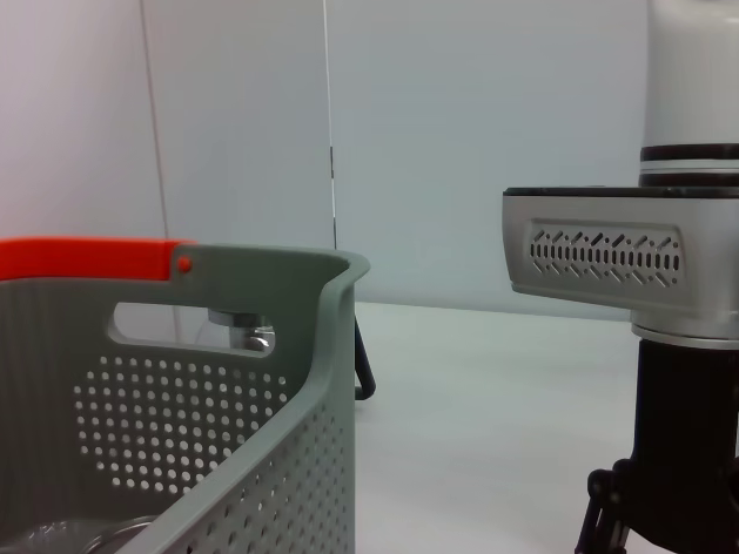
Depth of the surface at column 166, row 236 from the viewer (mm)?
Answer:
Roughly 619 millimeters.
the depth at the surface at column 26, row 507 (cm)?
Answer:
Roughly 44.3 centimeters.
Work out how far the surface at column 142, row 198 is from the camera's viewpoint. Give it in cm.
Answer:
Roughly 58.7 centimeters.
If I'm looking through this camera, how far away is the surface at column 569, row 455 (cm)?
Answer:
Roughly 54.2 centimeters.
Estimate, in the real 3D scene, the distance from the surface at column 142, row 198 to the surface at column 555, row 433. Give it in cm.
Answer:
Roughly 38.4 centimeters.
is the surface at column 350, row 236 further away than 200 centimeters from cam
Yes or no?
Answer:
No.
